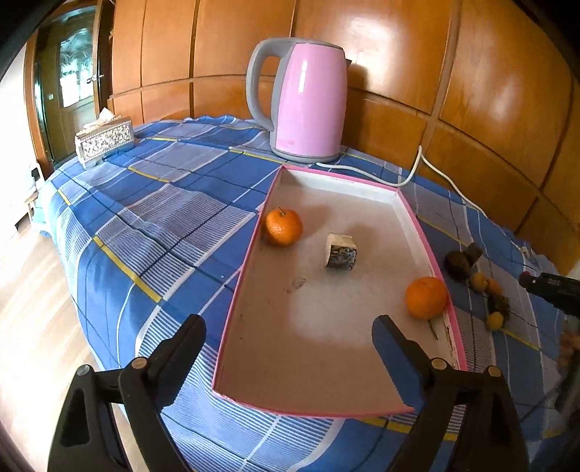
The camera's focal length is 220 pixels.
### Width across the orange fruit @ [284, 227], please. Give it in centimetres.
3.4

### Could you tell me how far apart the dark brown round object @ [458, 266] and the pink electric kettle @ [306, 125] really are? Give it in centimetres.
32.6

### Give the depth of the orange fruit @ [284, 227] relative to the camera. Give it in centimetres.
20.6

